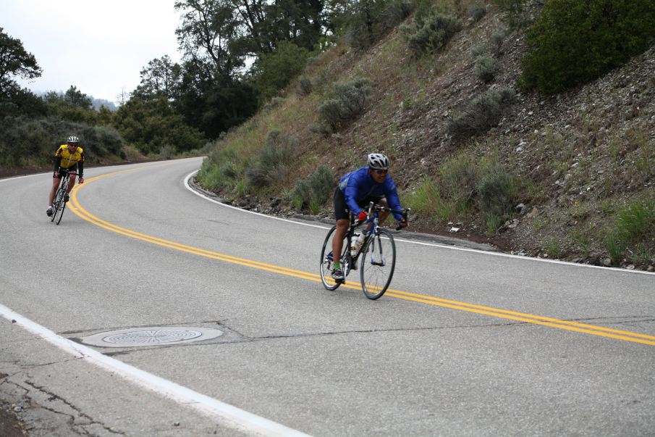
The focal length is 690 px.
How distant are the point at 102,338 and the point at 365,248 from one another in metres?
3.44

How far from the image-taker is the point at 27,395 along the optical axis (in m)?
5.23

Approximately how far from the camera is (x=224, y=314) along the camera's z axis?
7.78 metres

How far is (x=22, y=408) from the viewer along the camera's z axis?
4.97 meters

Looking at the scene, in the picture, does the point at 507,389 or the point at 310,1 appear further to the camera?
the point at 310,1

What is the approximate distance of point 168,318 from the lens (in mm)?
7633

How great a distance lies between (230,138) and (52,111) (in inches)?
998

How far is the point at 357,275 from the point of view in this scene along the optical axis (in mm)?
10203

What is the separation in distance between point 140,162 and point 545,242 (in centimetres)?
3626

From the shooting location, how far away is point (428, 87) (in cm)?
2233

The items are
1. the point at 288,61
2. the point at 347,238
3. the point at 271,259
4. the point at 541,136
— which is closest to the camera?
the point at 347,238

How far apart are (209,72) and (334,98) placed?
42.6m

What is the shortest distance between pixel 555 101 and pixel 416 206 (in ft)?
15.0

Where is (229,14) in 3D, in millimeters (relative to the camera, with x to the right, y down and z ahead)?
(-8392, -17530, 59188)

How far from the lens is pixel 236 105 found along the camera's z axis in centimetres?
6481

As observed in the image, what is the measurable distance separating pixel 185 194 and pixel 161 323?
55.8 ft

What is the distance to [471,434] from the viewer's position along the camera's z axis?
14.1 feet

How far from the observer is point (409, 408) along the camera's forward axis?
4.77 m

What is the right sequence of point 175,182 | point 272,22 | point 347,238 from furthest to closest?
point 272,22 → point 175,182 → point 347,238

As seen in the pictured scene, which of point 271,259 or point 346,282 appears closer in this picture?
point 346,282

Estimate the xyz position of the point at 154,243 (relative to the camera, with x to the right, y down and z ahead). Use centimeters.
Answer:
(-342, 49, 1362)

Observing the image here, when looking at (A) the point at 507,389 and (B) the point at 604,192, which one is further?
(B) the point at 604,192

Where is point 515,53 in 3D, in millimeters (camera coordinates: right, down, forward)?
(5530, -4828, 20250)
